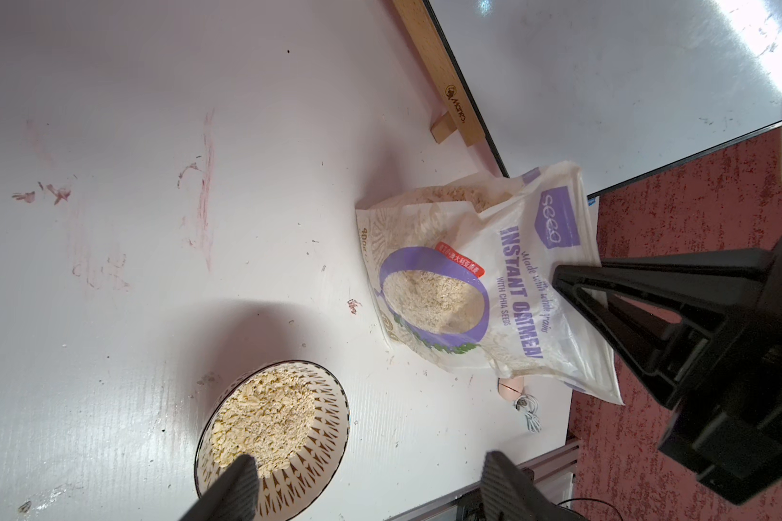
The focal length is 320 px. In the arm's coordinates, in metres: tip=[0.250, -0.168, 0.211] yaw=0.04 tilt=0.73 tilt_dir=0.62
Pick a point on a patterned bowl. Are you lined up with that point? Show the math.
Patterned bowl: pixel (292, 487)
Where the gripper would land if it went straight down: (218, 333)
Gap right in the image ≈ 0.041 m
Gap up in the image ≈ -0.118 m
Image right, in the arm's axes = (cos(yaw), sin(yaw)) = (cos(0.04), sin(0.04)) = (0.999, 0.040)
Image up, in the arm's axes = (-sin(yaw), cos(yaw)) = (-0.040, 0.999)
Move = gap right × image right + gap up × image up = 0.041 × (0.999, 0.040) + (-0.118) × (-0.040, 0.999) = (0.046, -0.116) m
New position = tip + move = (0.250, -0.168) + (0.046, -0.116) = (0.296, -0.284) m
Length of the move = √(0.046² + (-0.116)²) = 0.125 m
Lined up (within 0.02 m)? 0.125 ≥ 0.02, so no
